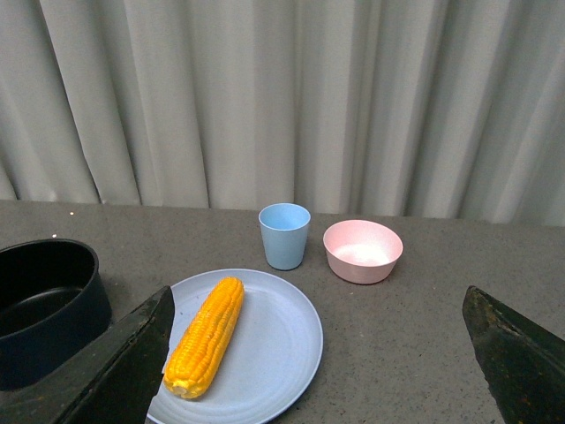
<question>Tell me if the spot at pixel column 342, row 240 is beyond 40 centimetres from the camera. Reply YES or NO.</question>
<answer>YES</answer>
<question>The spot at pixel column 388, row 353 and the spot at pixel column 428, row 266: which one is nearer to the camera?</question>
<answer>The spot at pixel column 388, row 353</answer>
<question>What's the camera depth reading for the spot at pixel column 182, row 214? No need to be exact. Write numbers in words.</question>
<answer>Sixty-nine centimetres</answer>
<question>the depth at the spot at pixel column 224, row 139? No need to be exact. Write numbers in words.</question>
<answer>Sixty-five centimetres</answer>
